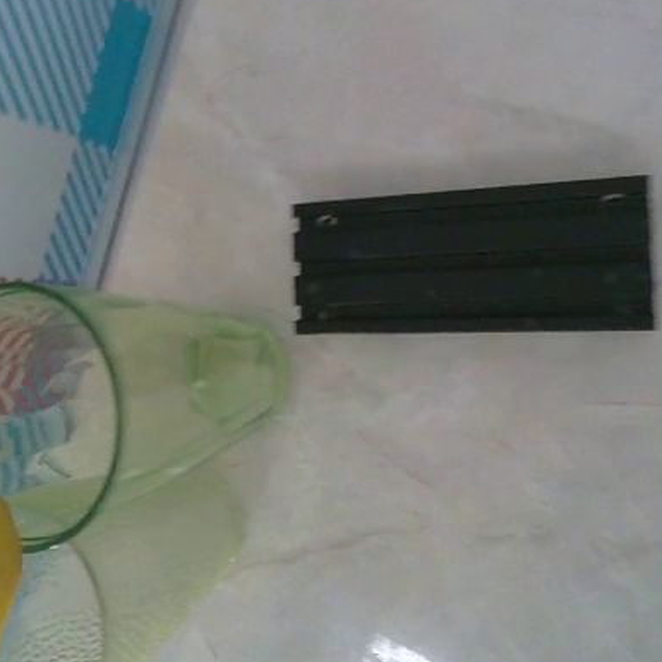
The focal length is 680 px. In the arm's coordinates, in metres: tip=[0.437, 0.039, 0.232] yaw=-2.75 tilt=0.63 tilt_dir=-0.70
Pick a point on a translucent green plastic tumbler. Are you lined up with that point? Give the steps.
Translucent green plastic tumbler: at (182, 388)
Where the gripper would land if lowered straight down: (500, 403)
Error right in the picture ≈ -0.095 m
Error up in the picture ≈ 0.012 m
Picture right, in the arm's axes = (cos(yaw), sin(yaw)) = (cos(-2.75), sin(-2.75)) = (-0.924, -0.382)
Picture up, in the arm's axes = (-sin(yaw), cos(yaw)) = (0.382, -0.924)
Move = error right × picture right + error up × picture up = -0.095 × (-0.924, -0.382) + 0.012 × (0.382, -0.924) = (0.092, 0.025) m
Target = tip + move = (0.437, 0.039) + (0.092, 0.025) = (0.529, 0.064) m
Distance to move = √(0.092² + 0.025²) = 0.095 m
Lined up (within 0.02 m)? 0.095 ≥ 0.02, so no
